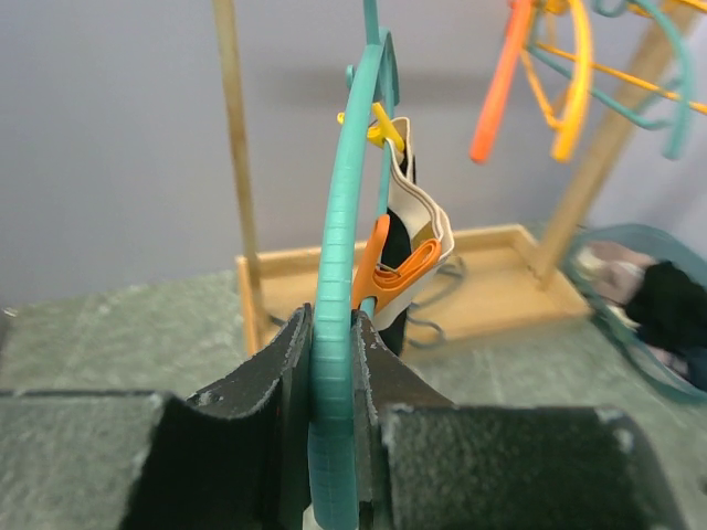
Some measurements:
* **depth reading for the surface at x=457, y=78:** 68.9 centimetres.
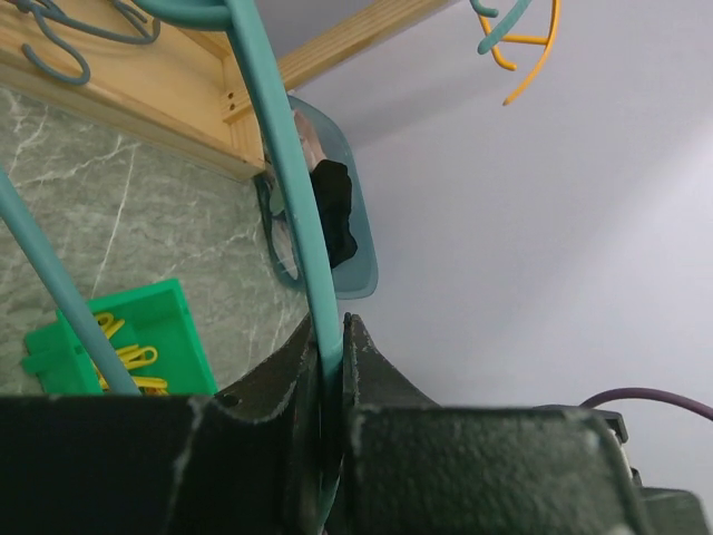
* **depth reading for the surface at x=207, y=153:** 59.7 centimetres.
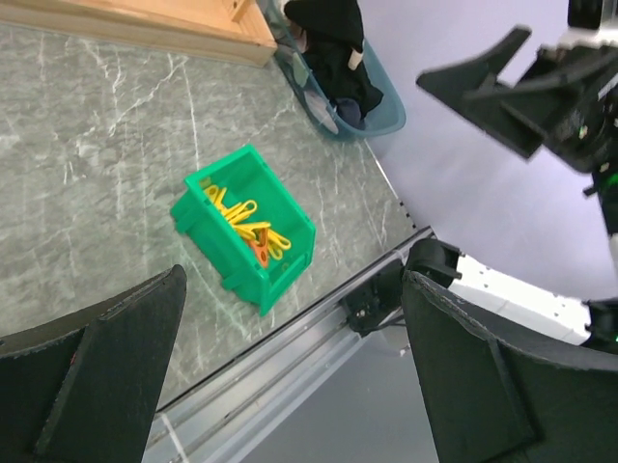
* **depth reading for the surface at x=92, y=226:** 39.9 centimetres.
